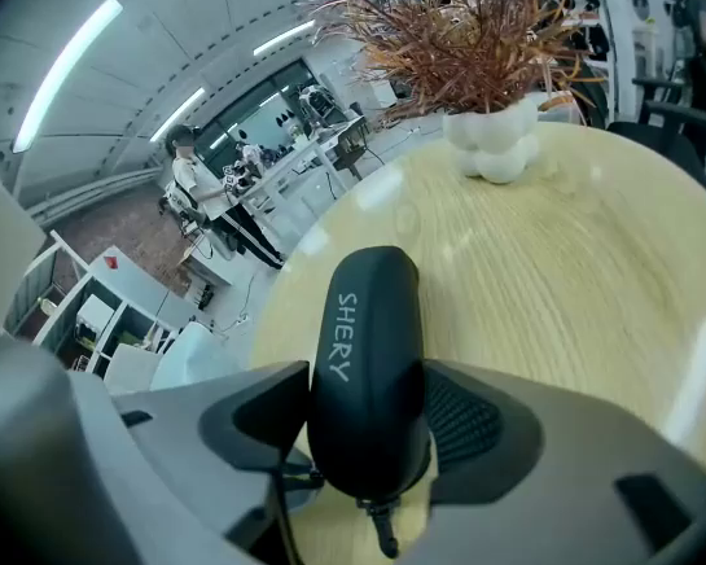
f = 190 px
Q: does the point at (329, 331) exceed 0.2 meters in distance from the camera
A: No.
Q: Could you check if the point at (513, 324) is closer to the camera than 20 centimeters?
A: Yes.
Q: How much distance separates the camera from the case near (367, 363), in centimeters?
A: 10.3 centimeters.
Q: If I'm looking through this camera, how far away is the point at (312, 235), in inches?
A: 12.8 inches.
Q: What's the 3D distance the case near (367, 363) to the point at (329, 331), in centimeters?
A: 2.9 centimeters.
